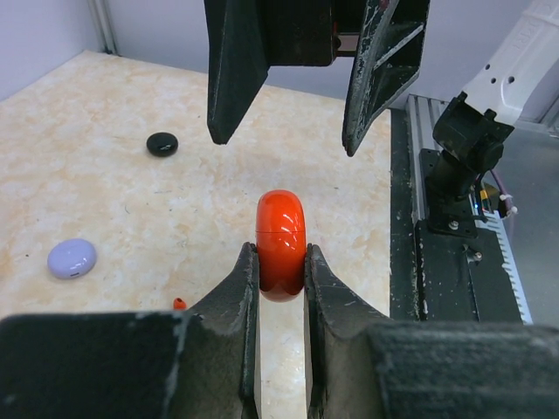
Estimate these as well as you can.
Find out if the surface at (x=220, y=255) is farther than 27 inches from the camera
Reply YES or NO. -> NO
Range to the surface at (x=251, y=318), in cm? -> 9.5 centimetres
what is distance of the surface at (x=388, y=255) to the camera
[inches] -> 17.8 inches
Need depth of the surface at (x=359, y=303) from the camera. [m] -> 0.090 metres
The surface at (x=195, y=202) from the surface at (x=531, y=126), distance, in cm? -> 71.4 centimetres
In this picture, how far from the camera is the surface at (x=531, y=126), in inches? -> 28.3 inches
